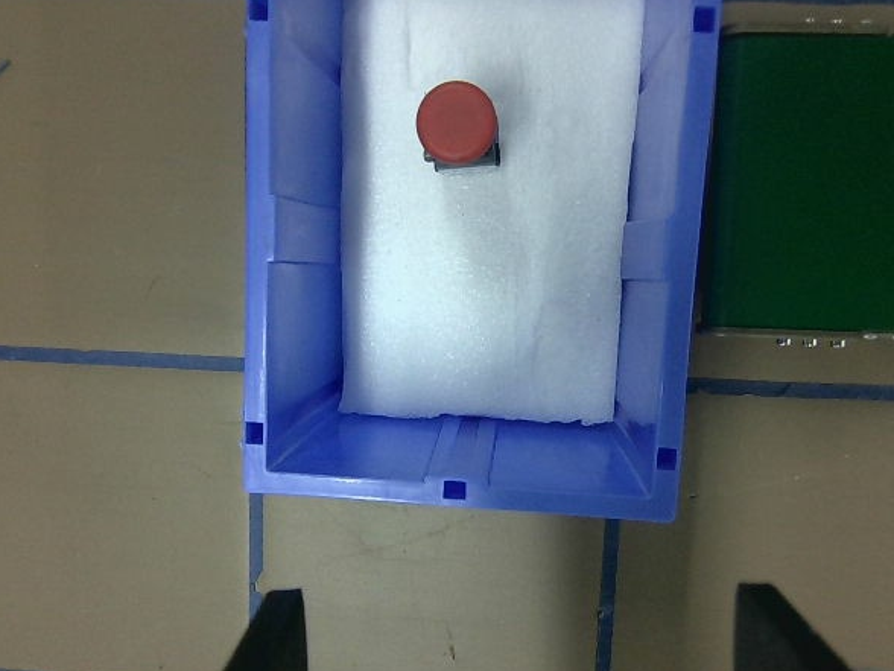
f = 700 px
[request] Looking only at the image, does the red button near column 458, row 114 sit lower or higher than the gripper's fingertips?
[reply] higher
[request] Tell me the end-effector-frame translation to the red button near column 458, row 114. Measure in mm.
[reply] 15 mm to the left; 149 mm up; 189 mm forward
